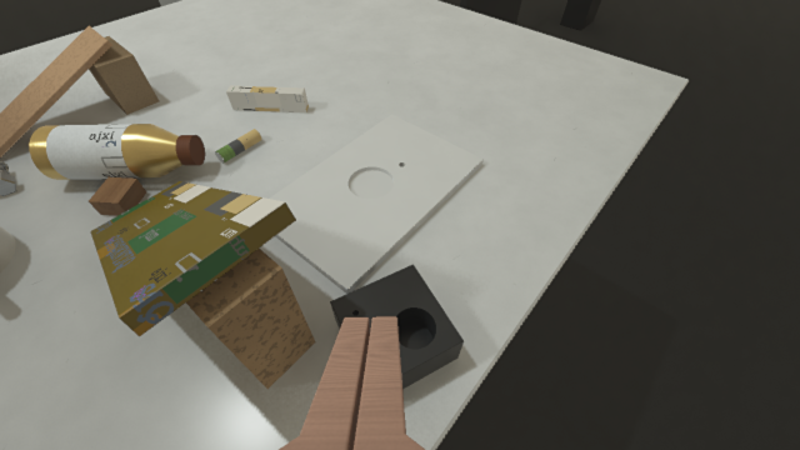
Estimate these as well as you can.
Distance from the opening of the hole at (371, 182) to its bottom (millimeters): 5 millimeters
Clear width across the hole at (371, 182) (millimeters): 45 millimeters
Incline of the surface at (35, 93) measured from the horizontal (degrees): 24 deg
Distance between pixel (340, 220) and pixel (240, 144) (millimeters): 157 millimeters
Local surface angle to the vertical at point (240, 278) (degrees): 90 deg
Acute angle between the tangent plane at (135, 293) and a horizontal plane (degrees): 29 deg
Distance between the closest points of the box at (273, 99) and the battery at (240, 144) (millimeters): 51 millimeters
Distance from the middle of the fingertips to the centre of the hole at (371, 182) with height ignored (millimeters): 213 millimeters
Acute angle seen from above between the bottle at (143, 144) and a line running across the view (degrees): 2 deg
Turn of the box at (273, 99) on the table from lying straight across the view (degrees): 3 deg
